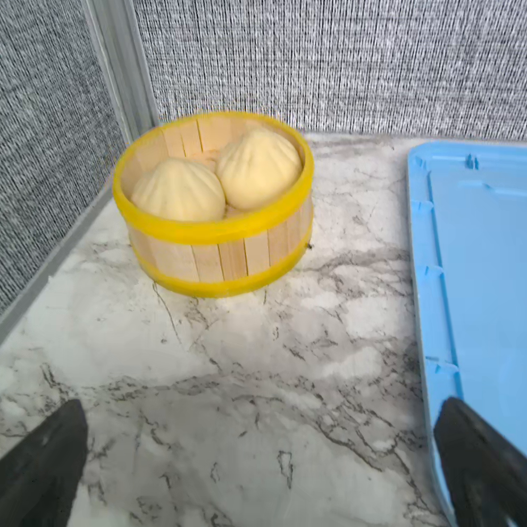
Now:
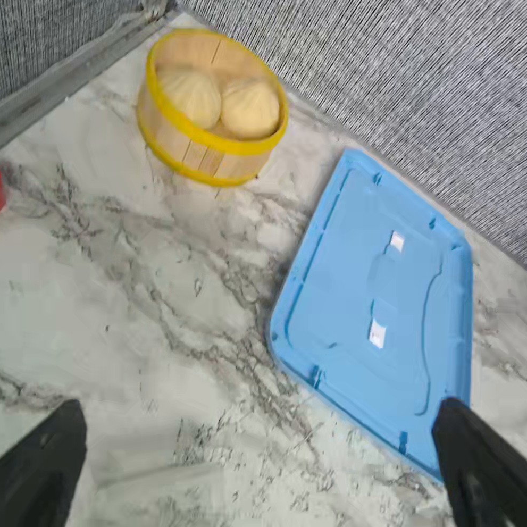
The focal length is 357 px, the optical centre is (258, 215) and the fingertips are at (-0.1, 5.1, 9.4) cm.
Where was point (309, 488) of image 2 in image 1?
out of view
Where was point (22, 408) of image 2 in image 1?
out of view
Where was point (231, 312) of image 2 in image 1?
[361, 489]
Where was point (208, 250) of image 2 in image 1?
[282, 390]
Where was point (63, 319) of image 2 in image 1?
out of view
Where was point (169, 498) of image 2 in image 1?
out of view
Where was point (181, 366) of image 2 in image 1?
out of view
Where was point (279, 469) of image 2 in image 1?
out of view
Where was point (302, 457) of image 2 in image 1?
out of view
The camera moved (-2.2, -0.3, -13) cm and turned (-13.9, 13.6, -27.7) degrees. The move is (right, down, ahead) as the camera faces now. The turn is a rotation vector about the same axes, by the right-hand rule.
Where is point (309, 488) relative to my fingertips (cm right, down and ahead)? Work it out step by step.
In image 1: out of view, so can't triangulate
Depth by eye ≈ 29.5 cm
Right of the camera ≈ 4.1 cm
Down from the camera ≈ 21.1 cm
Offset = (right, down, depth) - fingertips = (4.1, 21.1, 29.5) - (-0.1, 5.1, 9.4) = (4.2, 16.0, 20.1) cm
If I closed now, would that point be between the fingertips? no
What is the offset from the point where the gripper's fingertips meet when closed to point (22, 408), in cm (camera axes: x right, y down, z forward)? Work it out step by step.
In image 1: out of view, so can't triangulate
Depth by eye ≈ 23.9 cm
Right of the camera ≈ -16.0 cm
Down from the camera ≈ 12.1 cm
Offset = (right, down, depth) - fingertips = (-16.0, 12.1, 23.9) - (-0.1, 5.1, 9.4) = (-15.9, 7.0, 14.5) cm
If I closed now, would that point be between the fingertips? no
